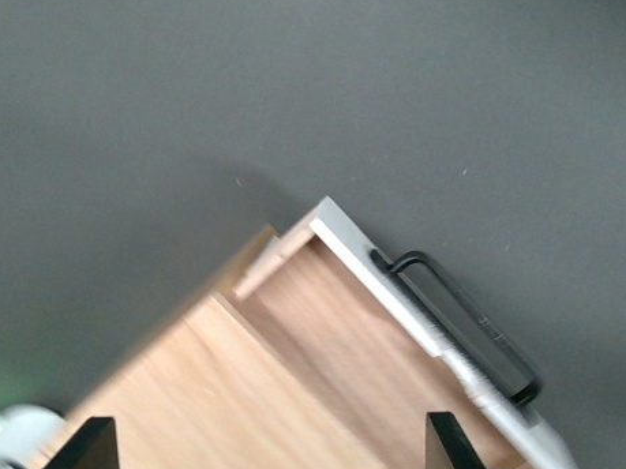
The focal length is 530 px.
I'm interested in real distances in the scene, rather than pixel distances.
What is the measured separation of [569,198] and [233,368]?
0.379m

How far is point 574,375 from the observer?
0.595 m

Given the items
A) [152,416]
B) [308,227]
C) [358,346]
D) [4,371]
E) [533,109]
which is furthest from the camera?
[4,371]

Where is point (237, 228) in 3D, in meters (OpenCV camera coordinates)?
(-0.085, -0.007, 0.598)

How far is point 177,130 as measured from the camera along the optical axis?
57.6cm

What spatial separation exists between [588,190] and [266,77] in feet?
1.141

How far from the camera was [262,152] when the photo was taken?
57.1 centimetres

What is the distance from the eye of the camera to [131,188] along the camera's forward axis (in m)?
0.602

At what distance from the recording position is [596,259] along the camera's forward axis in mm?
556

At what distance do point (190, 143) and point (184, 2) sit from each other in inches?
5.61

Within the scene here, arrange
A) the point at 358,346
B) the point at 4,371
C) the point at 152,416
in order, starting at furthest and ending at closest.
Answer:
the point at 4,371
the point at 358,346
the point at 152,416

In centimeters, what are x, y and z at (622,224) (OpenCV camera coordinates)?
(31.7, -1.0, 54.2)

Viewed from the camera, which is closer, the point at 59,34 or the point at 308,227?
the point at 308,227

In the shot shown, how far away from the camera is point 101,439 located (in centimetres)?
13.8

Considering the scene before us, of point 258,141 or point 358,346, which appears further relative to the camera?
point 258,141

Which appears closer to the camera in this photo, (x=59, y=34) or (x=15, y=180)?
(x=59, y=34)

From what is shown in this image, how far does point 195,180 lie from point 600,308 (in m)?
0.464

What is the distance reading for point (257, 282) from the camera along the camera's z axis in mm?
420

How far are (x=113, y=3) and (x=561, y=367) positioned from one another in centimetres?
62.5

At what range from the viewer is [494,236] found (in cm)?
56.4

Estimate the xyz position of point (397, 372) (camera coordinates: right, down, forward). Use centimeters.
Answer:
(7.7, 12.6, 47.8)

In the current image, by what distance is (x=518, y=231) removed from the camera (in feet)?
1.832

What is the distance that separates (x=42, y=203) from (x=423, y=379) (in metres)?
0.475
